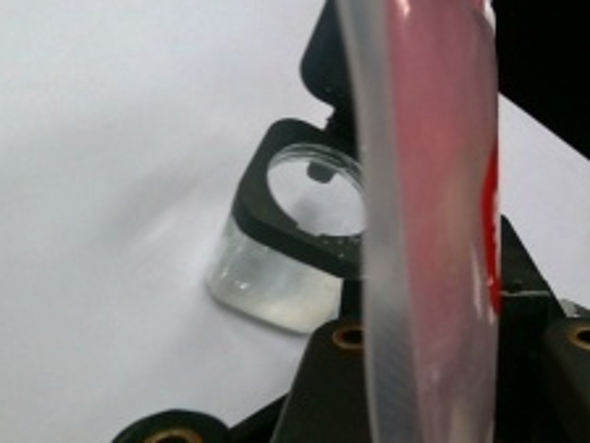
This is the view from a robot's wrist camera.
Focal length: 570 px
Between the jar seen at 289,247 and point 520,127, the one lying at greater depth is point 520,127.
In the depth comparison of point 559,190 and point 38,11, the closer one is point 38,11.
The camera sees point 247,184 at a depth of 26.1cm.
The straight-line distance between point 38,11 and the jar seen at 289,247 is 26.1cm.
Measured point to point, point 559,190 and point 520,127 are 7.2cm apart.
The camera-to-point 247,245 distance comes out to 26.4cm.
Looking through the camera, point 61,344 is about 27.7cm away.
